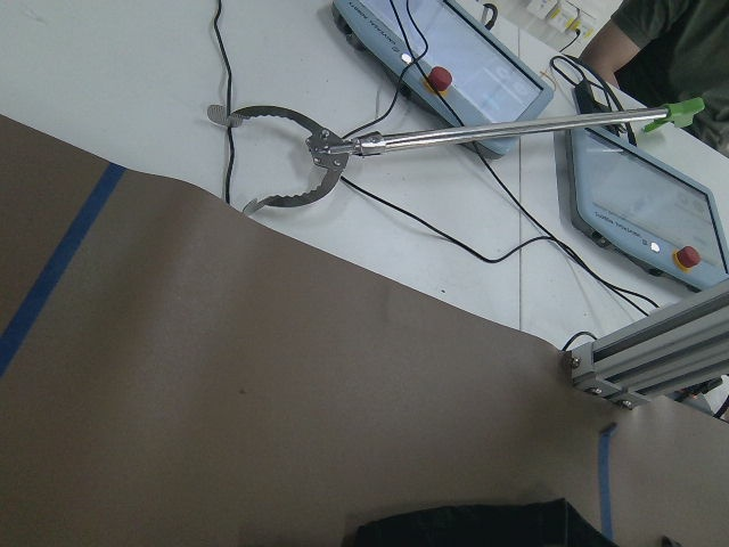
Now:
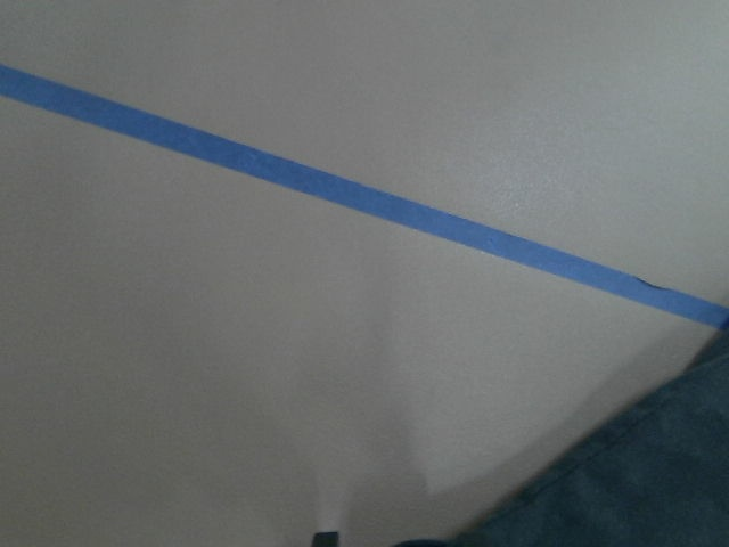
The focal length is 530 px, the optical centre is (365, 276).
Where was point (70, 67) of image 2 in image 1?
out of view
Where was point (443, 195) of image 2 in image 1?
out of view
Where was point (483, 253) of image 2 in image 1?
out of view
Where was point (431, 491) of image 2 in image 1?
out of view
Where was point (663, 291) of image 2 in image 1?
out of view
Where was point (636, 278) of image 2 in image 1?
out of view
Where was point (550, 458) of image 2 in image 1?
out of view
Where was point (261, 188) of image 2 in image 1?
out of view
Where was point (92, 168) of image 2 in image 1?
out of view
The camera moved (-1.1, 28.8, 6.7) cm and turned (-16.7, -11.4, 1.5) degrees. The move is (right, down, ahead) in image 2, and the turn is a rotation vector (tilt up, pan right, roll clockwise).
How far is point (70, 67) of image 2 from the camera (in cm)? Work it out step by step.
In image 1: out of view, so can't triangulate
Estimated depth: about 17.6 cm
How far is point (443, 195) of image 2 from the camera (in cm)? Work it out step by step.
In image 1: out of view, so can't triangulate
Estimated depth: about 19.9 cm
